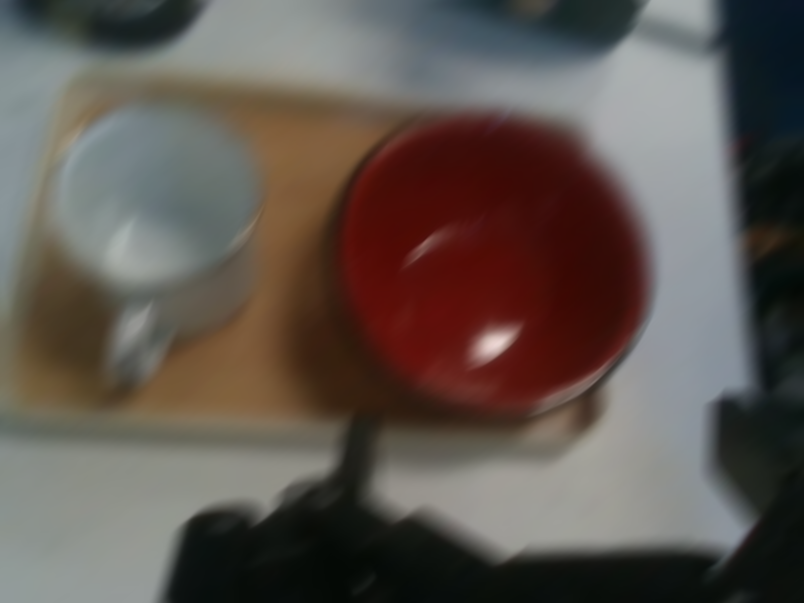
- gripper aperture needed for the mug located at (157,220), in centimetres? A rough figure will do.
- 8cm
